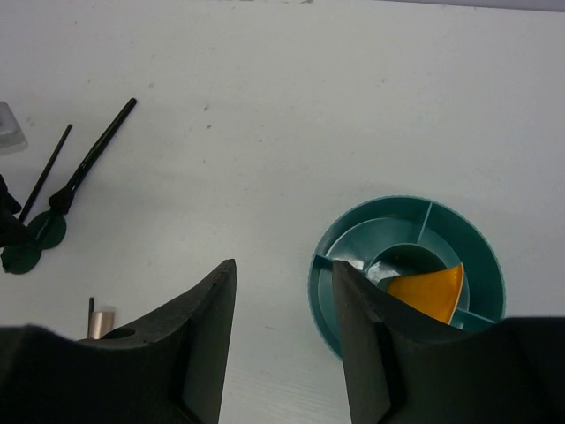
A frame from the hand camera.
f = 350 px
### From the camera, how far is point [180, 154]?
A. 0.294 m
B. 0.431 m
B. 0.431 m

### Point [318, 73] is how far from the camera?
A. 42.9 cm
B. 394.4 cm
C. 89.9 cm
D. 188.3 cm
A. 42.9 cm

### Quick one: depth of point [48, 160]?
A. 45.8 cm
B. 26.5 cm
A. 45.8 cm

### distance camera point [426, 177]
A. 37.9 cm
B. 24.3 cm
A. 37.9 cm

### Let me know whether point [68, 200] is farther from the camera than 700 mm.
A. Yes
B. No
B. No

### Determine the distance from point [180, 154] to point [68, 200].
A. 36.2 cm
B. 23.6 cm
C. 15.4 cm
C. 15.4 cm

